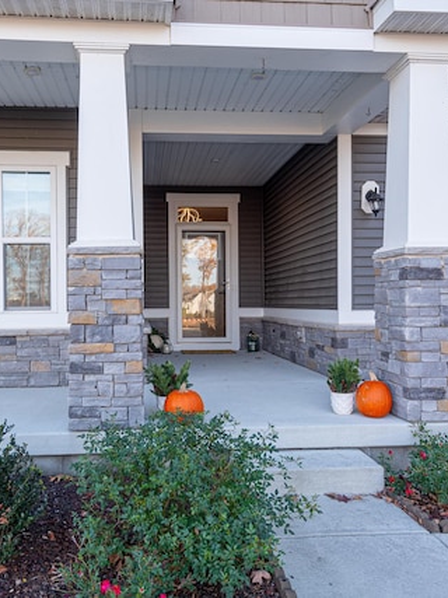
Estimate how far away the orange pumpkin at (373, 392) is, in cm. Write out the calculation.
Edge pixels: (372, 371), (372, 418)
Real span ≈ 30.4 cm
Apparent span = 418 − 371 = 47 px
Focal length ≈ 510 px
Distance = focal length × real span ÷ apparent span = 510 × 30.4 ÷ 47 = 329.9 cm
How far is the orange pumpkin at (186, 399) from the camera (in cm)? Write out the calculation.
Edge pixels: (164, 401), (204, 402)
Real span ≈ 25.6 cm
Apparent span = √((204 − 164)² + (402 − 401)²) = 40 px
Distance = focal length × real span ÷ apparent span = 510 × 25.6 ÷ 40 = 326.4 cm
